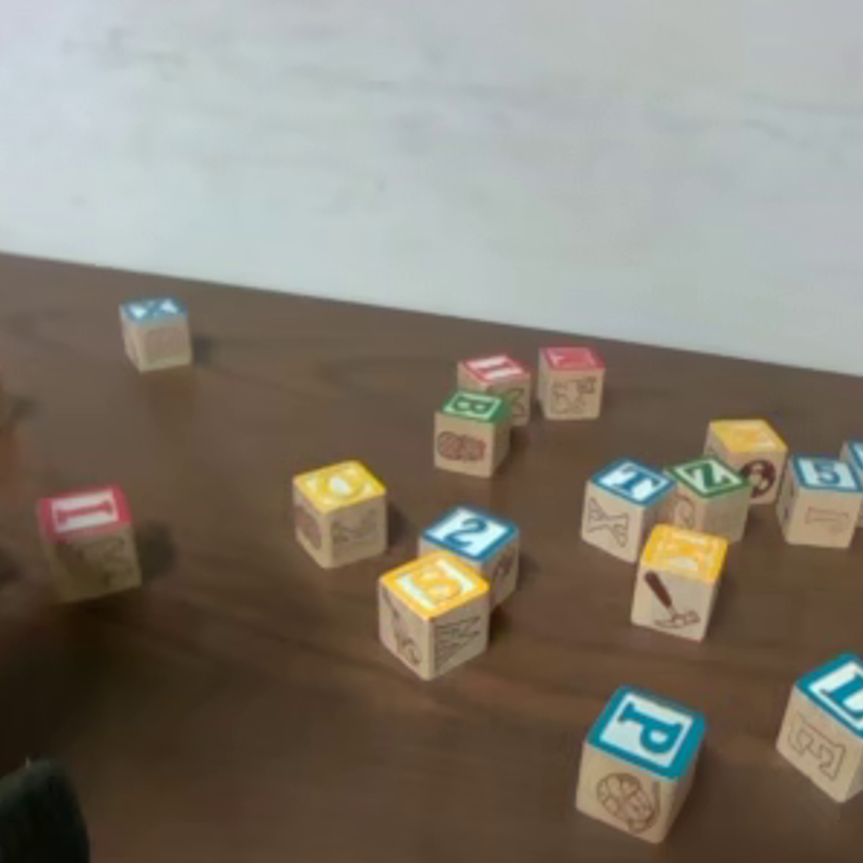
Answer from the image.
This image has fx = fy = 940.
Before the grasp: does the cube at [638, 760] fit within a 2 centimeters grip aperture? Yes or no?

no

depth from camera for the cube at [638, 760]

approximately 27.9 centimeters

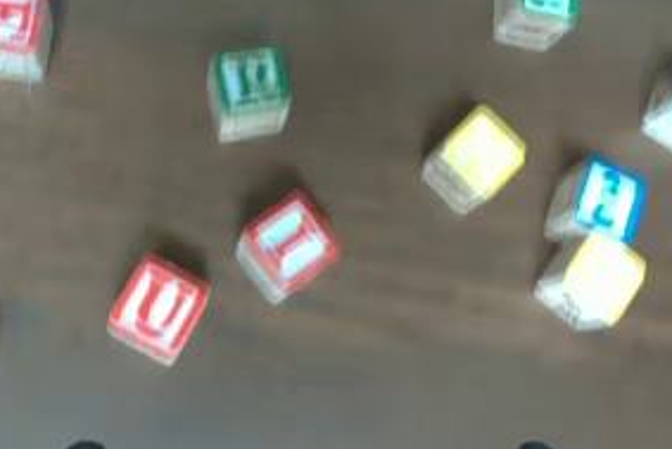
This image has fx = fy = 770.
Before the grasp: does the green-lettered cube at [245, 74] fit within a 7 centimeters grip aperture? Yes or no?

yes

depth from camera for the green-lettered cube at [245, 74]

approximately 33.2 centimeters

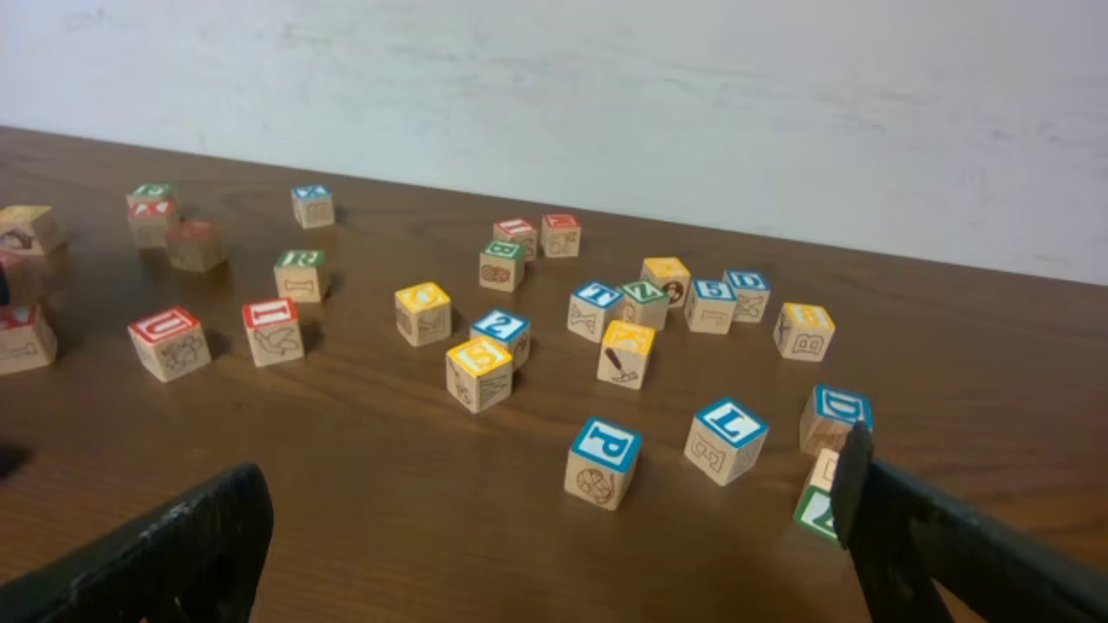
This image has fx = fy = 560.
depth from camera for the cube at [606, 447]

approximately 28.7 centimeters

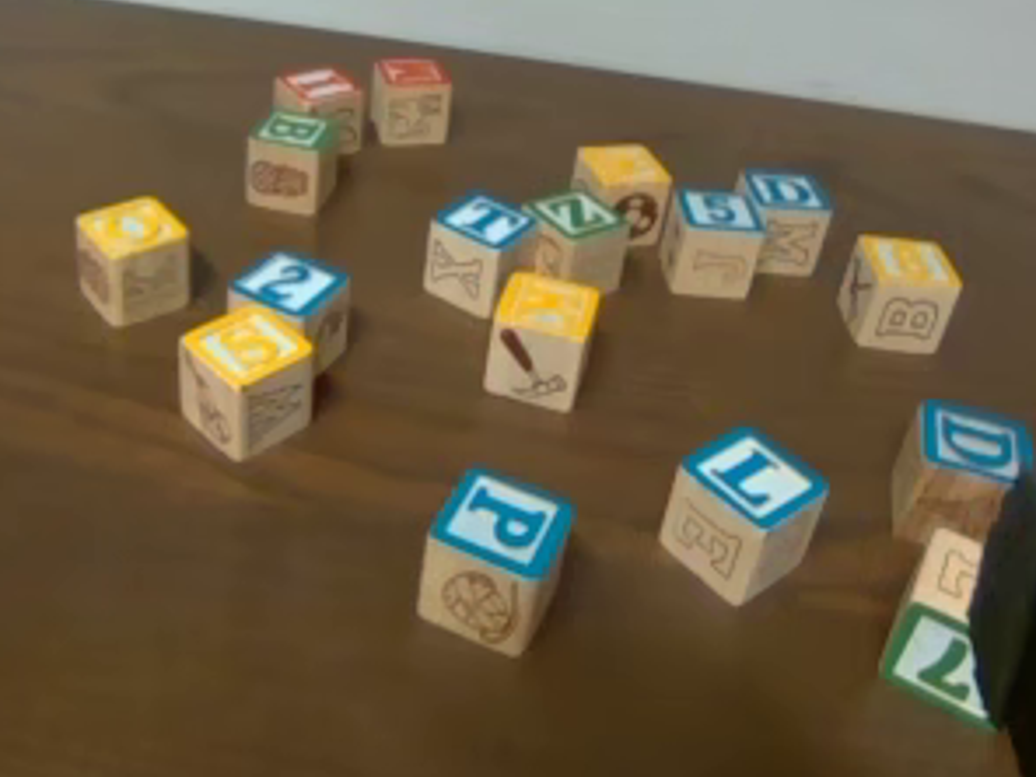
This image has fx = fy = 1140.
depth from camera for the cube at [505, 523]

approximately 29.0 centimeters

